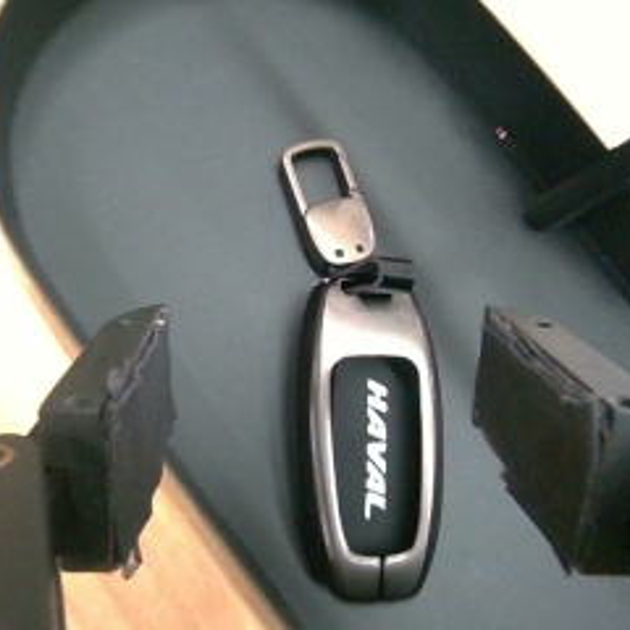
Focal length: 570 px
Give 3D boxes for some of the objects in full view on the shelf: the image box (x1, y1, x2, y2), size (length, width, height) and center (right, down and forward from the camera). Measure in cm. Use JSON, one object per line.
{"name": "black silver car key", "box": [297, 247, 441, 601], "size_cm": [9.4, 3.8, 1.6], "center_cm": [1.4, 2.9, 16.5]}

